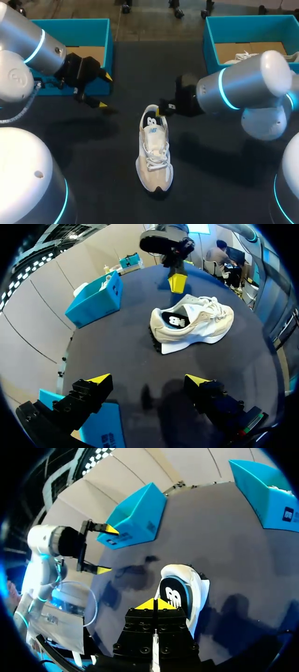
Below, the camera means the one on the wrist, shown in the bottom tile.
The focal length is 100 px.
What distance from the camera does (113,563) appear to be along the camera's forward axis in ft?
1.757

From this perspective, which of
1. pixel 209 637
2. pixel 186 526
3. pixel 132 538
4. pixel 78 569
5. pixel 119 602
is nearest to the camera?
pixel 209 637

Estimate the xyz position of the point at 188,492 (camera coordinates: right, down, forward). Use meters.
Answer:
(0.166, -0.368, 0.400)

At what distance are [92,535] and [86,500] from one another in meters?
0.717

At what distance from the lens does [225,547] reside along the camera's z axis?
0.213 meters

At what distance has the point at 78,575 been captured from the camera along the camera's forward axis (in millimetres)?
1335

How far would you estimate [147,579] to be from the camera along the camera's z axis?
0.331m

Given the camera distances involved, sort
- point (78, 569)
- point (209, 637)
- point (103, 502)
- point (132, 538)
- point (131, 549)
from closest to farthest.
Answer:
point (209, 637) → point (78, 569) → point (132, 538) → point (131, 549) → point (103, 502)

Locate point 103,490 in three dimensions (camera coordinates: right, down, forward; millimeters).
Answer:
(-1126, -1549, 1445)

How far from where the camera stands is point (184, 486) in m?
1.860

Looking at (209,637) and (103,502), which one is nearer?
(209,637)

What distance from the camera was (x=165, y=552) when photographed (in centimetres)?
33.1

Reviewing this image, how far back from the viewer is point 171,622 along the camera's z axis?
72mm

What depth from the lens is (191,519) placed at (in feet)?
1.048

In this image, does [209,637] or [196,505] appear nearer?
[209,637]

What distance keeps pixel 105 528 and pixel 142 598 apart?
0.785ft

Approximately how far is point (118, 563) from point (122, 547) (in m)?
0.101

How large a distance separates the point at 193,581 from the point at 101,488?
7.776 ft

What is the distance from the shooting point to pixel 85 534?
0.652 feet

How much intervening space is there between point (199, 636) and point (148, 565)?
11.11 inches

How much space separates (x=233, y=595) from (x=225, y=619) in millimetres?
58

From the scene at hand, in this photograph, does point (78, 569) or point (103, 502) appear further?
point (103, 502)

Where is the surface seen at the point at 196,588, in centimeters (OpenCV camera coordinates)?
(6.4, 4.2, 14.5)
